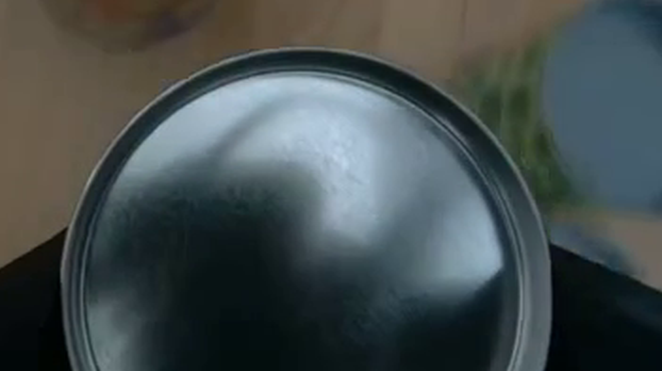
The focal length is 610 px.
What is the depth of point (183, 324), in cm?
8.3
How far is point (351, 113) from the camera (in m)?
0.090
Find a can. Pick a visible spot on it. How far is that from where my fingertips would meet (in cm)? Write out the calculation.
Where the fingertips would meet: pixel (309, 258), depth ≈ 11.0 cm
Can: pixel (306, 260), depth ≈ 8.6 cm
Forward = object depth - fingertip depth = 8.6 - 11.0 = -2.4 cm
Right of the fingertips ≈ -0.3 cm
Down from the fingertips ≈ -0.4 cm
Total distance = sqrt(forward^2 + right^2 + down^2) = sqrt((-2.4)^2 + (-0.3)^2 + (-0.4)^2) = 2.5 cm
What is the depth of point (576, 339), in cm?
8.0
